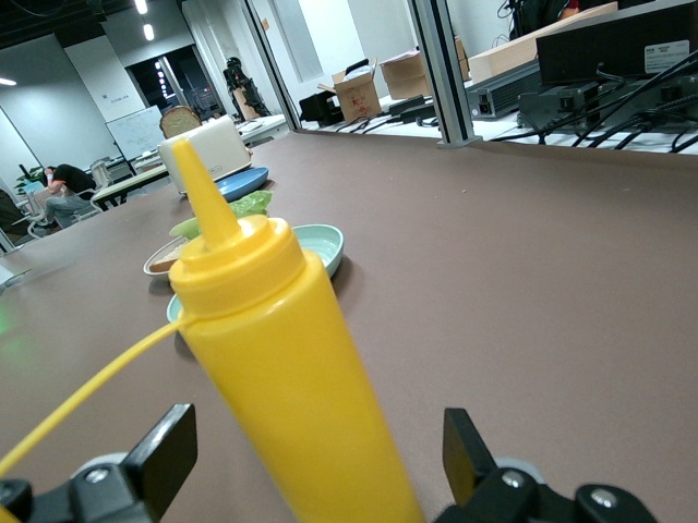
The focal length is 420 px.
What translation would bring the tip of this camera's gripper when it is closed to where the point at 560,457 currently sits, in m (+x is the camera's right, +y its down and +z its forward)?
(0.105, 0.028, 0.025)

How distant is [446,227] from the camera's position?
0.443 meters

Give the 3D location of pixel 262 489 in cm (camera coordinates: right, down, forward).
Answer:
(-4.9, 12.4, 22.9)

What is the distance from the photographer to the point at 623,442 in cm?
18.5

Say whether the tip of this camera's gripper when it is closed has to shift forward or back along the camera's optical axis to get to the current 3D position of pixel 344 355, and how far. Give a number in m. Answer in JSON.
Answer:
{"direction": "back", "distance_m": 0.037}

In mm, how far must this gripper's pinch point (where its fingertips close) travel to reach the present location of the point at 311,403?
46

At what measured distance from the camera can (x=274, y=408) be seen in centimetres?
11.9

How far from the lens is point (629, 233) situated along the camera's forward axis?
0.320 meters

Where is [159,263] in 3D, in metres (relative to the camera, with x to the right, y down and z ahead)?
(-0.274, 0.000, 0.599)

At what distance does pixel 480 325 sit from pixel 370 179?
0.464 metres

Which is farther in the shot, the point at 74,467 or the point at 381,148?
the point at 381,148

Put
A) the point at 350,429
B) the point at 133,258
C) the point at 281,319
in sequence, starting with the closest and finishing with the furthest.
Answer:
1. the point at 281,319
2. the point at 350,429
3. the point at 133,258

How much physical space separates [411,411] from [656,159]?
371 mm

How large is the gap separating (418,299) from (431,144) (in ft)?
1.693

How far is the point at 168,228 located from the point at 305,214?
16.62 inches

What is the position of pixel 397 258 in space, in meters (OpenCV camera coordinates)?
(0.045, -0.004, 0.416)

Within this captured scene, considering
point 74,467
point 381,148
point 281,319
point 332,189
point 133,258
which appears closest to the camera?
point 281,319

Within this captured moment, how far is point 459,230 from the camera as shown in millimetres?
424

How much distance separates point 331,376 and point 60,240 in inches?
60.52

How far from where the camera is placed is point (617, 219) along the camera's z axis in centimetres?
34.3

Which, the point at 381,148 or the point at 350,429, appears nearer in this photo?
the point at 350,429

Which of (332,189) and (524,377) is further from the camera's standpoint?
(332,189)

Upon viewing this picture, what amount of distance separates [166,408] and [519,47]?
1.076 metres

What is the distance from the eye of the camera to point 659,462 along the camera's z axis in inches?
6.80

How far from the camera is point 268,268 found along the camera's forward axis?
109 mm

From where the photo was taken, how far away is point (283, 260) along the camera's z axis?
0.112 meters

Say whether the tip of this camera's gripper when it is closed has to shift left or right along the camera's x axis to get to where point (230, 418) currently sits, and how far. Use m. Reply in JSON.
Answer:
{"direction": "left", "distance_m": 0.073}
